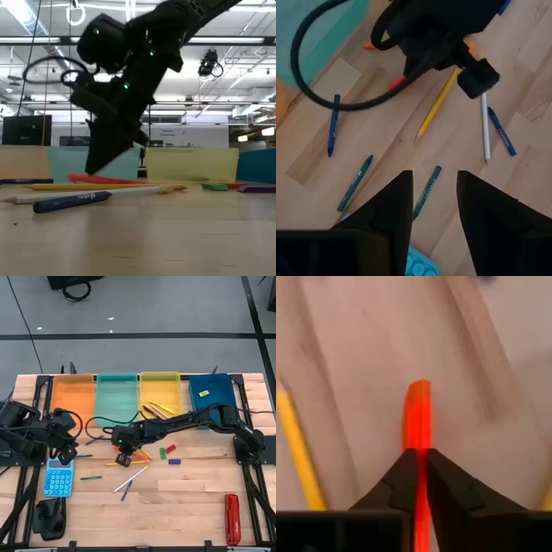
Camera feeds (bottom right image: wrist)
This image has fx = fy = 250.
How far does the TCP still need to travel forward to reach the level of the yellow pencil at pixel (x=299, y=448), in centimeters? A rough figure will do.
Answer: About 2 centimeters
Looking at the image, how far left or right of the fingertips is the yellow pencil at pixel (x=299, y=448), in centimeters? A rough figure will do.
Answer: Left 6 centimeters
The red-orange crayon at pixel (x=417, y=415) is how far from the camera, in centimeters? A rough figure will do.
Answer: About 12 centimeters
